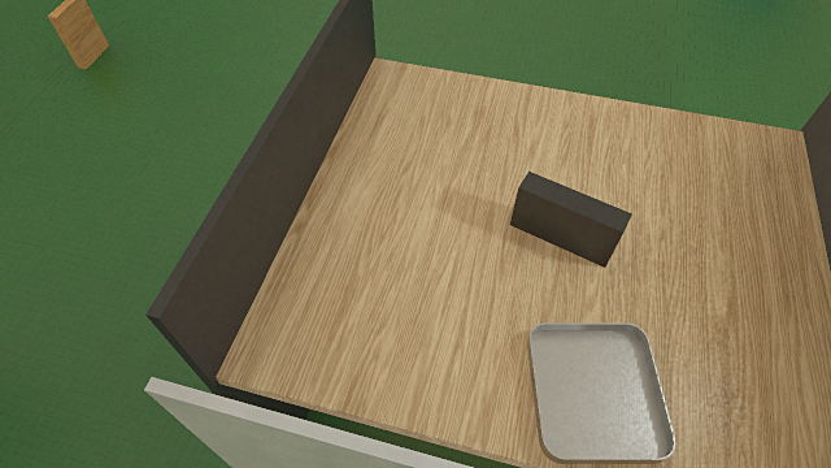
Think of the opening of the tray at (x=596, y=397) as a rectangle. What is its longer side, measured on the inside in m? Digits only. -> 0.224
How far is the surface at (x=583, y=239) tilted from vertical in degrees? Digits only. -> 0
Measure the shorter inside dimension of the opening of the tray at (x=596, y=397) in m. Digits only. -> 0.201
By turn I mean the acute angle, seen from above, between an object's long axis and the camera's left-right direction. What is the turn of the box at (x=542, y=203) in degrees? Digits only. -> 31
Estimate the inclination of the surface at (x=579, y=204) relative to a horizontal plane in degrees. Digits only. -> 1
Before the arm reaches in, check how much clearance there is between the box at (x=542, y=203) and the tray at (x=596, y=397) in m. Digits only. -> 0.130
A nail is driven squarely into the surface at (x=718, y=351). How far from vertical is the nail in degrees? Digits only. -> 0
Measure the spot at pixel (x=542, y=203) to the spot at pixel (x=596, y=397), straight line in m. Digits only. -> 0.352
